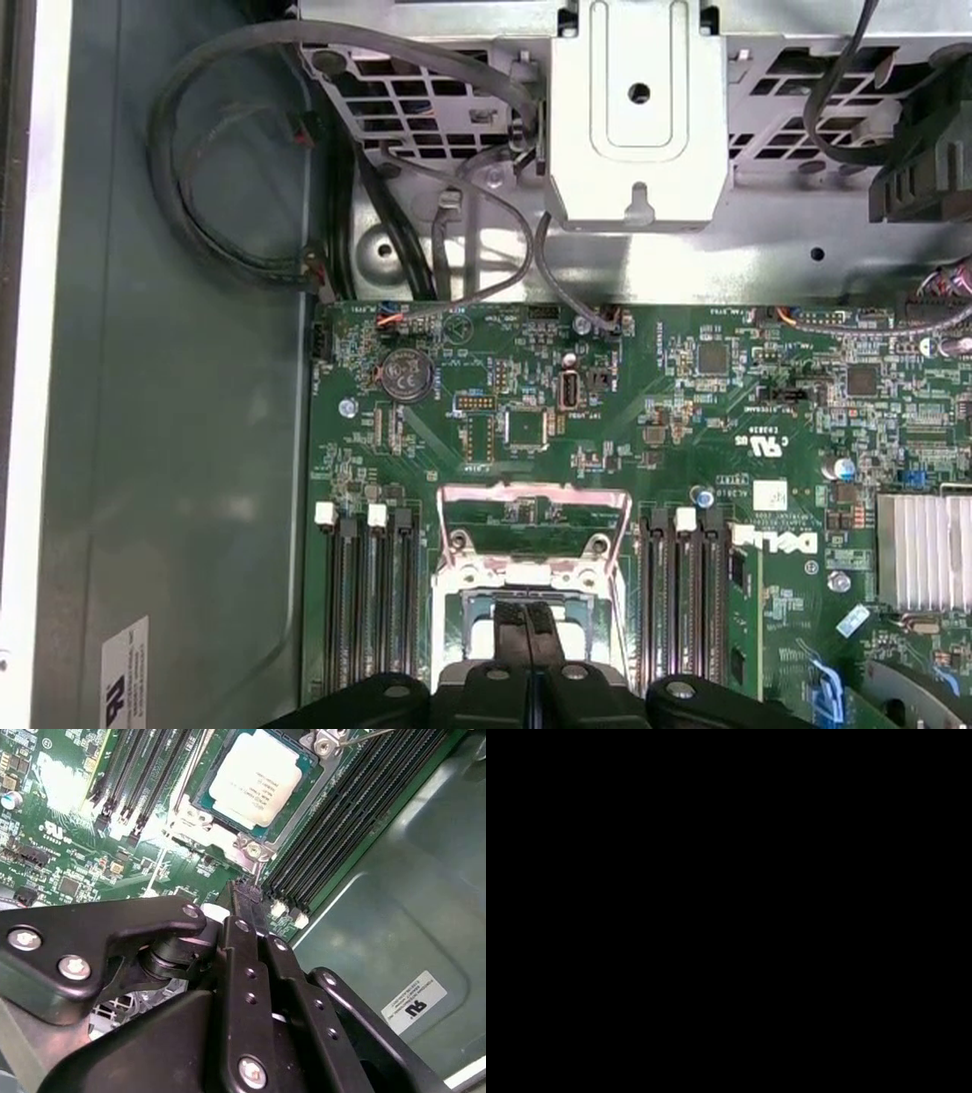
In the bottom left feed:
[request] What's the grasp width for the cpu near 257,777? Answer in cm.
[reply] 4.3
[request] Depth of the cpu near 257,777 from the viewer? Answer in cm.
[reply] 19.6
